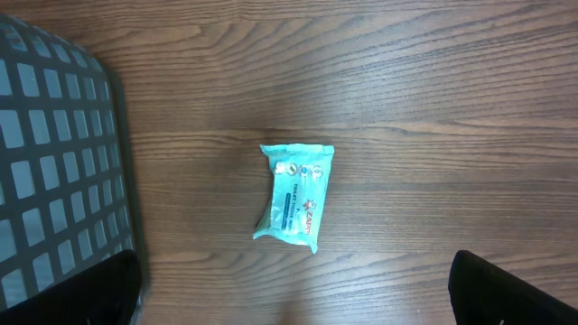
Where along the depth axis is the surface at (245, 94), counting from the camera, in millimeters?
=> Around 348 millimeters
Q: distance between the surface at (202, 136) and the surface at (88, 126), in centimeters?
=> Around 11.9 centimeters
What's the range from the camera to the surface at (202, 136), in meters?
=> Around 0.361 meters
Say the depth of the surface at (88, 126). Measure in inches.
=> Around 11.0 inches
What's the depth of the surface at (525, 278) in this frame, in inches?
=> Around 14.1 inches
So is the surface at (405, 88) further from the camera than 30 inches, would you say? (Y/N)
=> N
